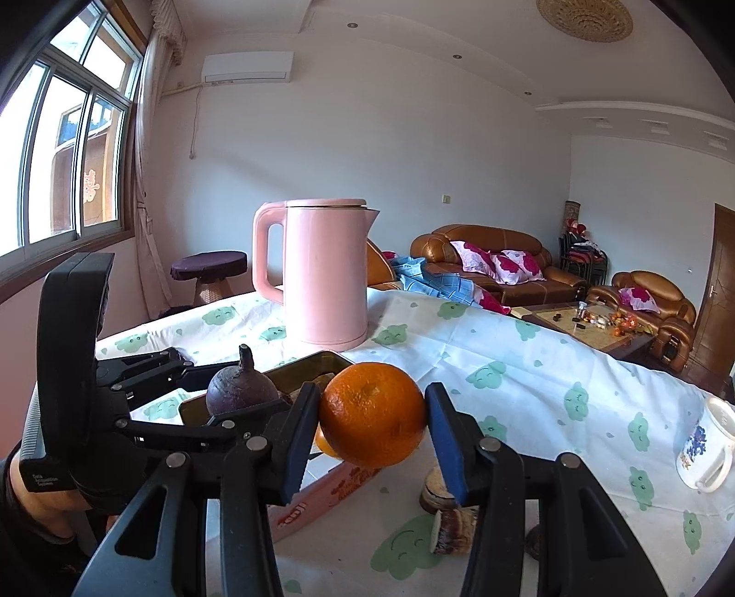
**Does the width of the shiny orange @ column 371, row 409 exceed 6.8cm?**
no

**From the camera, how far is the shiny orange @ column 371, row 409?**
It's roughly 10.2cm from the lens.

